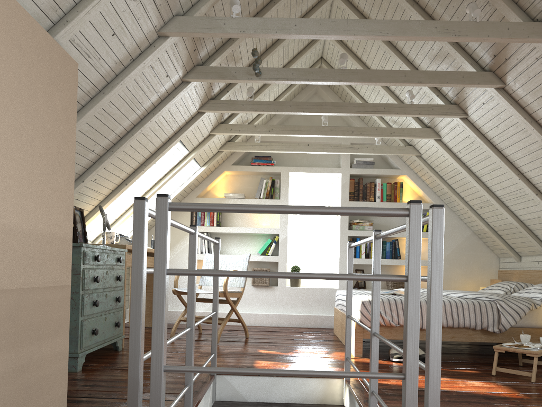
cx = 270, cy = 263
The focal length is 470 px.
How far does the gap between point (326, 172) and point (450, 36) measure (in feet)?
9.71

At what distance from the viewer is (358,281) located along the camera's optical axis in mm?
5267

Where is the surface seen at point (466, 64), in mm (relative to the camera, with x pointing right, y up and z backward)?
(1299, 1328, -3099)

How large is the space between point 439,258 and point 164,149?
115 inches

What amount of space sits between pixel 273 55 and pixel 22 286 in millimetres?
3011

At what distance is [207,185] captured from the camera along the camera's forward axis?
539cm

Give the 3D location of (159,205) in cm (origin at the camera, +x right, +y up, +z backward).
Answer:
(-29, 15, -119)

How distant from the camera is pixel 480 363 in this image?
11.2 feet

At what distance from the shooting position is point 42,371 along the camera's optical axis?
1855mm

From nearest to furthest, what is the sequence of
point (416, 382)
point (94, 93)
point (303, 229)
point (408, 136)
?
point (416, 382) → point (94, 93) → point (408, 136) → point (303, 229)

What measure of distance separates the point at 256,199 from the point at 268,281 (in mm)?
951

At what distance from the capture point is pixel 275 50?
372cm

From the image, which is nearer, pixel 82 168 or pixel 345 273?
pixel 82 168

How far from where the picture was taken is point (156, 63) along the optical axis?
2695mm

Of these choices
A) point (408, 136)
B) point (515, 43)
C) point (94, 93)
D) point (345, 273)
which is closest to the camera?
point (94, 93)

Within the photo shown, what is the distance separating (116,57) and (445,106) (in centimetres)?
248

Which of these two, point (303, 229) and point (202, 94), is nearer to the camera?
point (202, 94)

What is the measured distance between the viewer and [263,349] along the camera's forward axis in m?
3.73

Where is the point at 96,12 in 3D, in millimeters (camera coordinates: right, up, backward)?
(-737, 1060, -1968)

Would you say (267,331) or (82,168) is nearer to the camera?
(82,168)

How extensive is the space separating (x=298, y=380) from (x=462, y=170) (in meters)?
2.65

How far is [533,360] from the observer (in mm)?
3591

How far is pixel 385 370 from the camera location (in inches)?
121
